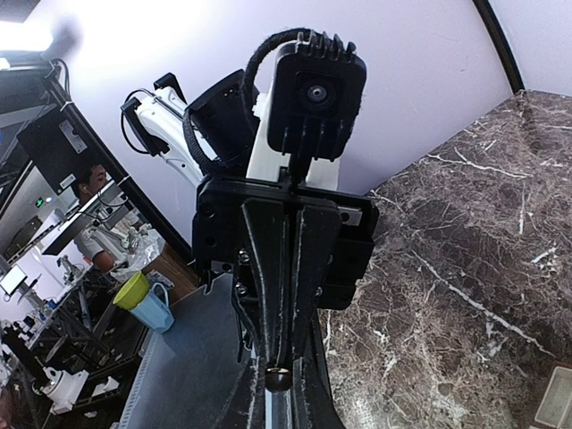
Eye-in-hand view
Q: Between the spot at (154, 62) and the spot at (184, 288), which is nearer the lens? Answer in JSON.
A: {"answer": "spot at (154, 62)"}
Q: Between the spot at (19, 177) and the spot at (144, 24), which is nearer the lens? Answer in JSON.
A: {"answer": "spot at (144, 24)"}
Q: Between the spot at (71, 365) and the spot at (58, 277), which is nearer the lens? Answer in JSON.
A: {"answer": "spot at (71, 365)"}
Q: Calculate the distance from the spot at (71, 365) to the spot at (19, 177). Give it in inches. Answer in JSON.
A: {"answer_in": 146.4}
